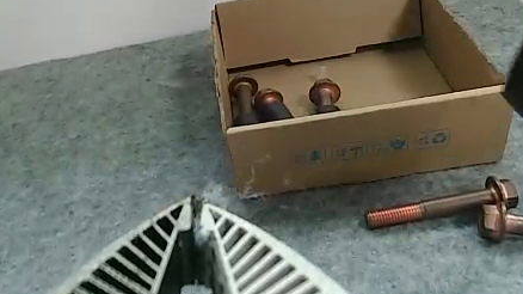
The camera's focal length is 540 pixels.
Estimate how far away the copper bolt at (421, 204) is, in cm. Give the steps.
Real size ≈ 7.4 cm
Edges: (367, 213), (517, 189)
Apparent size = √((517 - 367)² + (213 - 189)²) = 152 px
Distance from the camera = focal length × real size / apparent size = 540 × 7.4 / 152 = 26.3 cm
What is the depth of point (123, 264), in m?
0.10
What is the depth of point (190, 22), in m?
0.48
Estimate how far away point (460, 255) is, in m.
0.26
